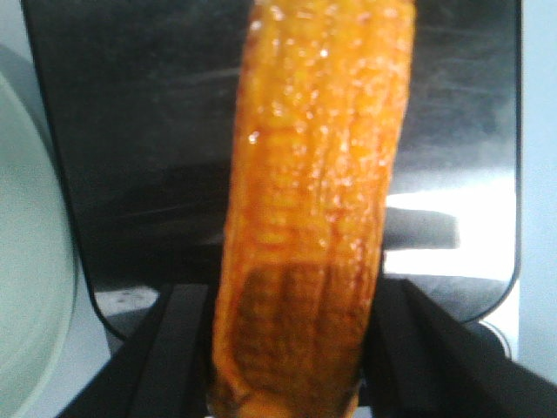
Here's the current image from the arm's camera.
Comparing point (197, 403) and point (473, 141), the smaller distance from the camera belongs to point (197, 403).
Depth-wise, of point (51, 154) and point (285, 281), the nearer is point (285, 281).
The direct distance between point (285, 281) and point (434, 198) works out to 2.4 inches.
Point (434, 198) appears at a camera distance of 5.0 inches.
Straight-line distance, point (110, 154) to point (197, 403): 3.0 inches.
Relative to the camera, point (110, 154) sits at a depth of 5.1 inches.
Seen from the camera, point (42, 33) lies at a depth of 4.9 inches.
